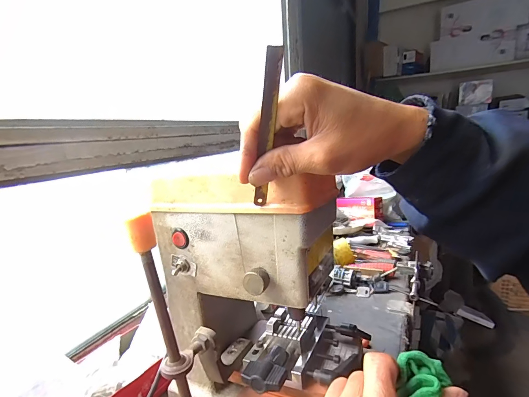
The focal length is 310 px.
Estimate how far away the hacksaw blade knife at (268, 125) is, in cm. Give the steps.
Opposite edges: (276, 45), (257, 205)
Real span across the view: about 12.1 cm
Span in pixels = sqrt((276 - 257)^2 + (205 - 45)^2) = 161 px
Distance from the camera = focal length * real span / span in pixels = 310 * 12.1 / 161 = 23.3 cm
